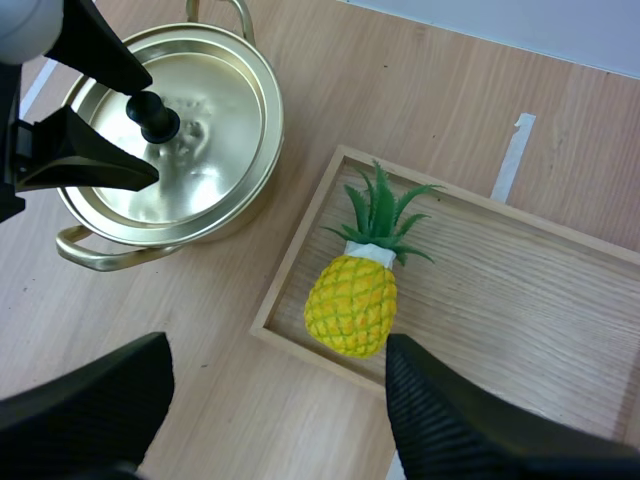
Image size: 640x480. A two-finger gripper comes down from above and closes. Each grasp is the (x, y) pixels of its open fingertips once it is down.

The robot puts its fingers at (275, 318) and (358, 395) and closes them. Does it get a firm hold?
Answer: No

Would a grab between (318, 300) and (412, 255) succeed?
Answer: No

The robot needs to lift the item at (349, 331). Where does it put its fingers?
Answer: [[311, 249], [423, 288]]

